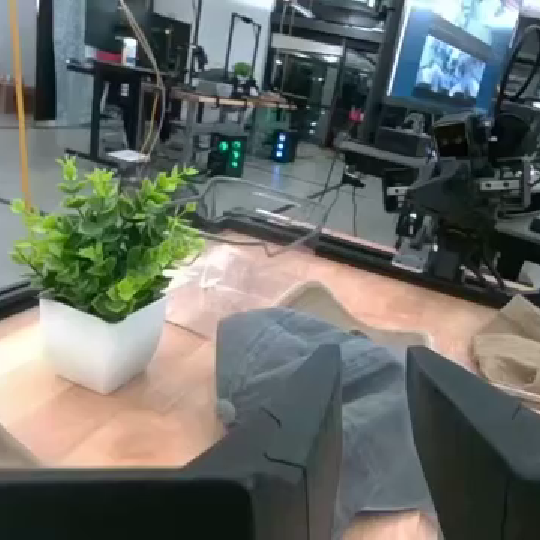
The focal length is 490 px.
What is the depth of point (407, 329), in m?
0.60
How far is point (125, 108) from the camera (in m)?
4.70
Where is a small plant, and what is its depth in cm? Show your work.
Location: (101, 249)
Endpoints: (29, 234), (199, 249)
Apparent size = √((199 − 29)² + (249 − 234)²) = 171 px
Real size ≈ 11.9 cm
Depth = focal length × real size ÷ apparent size = 490 × 11.9 ÷ 171 = 34.1 cm
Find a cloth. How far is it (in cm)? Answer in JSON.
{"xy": [267, 339], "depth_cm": 34.0}
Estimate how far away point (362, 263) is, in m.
0.78
